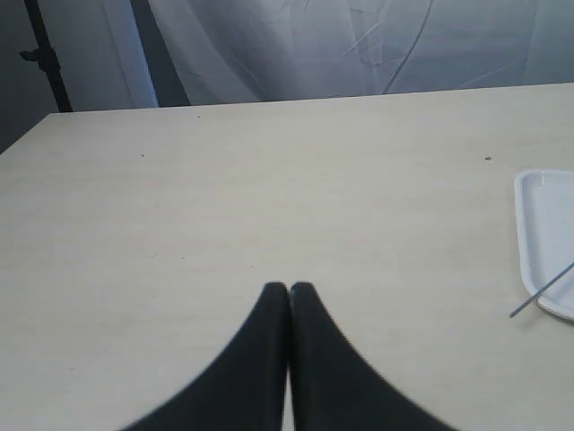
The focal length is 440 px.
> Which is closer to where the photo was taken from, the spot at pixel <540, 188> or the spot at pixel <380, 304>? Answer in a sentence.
Weighing the spot at pixel <540, 188> against the spot at pixel <380, 304> for camera distance, the nearer is the spot at pixel <380, 304>.
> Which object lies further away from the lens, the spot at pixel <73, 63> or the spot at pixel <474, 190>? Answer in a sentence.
Of the spot at pixel <73, 63> and the spot at pixel <474, 190>, the one with the larger depth is the spot at pixel <73, 63>.
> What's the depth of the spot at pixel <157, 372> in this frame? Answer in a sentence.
The estimated depth of the spot at pixel <157, 372> from the camera is 29.6 centimeters.
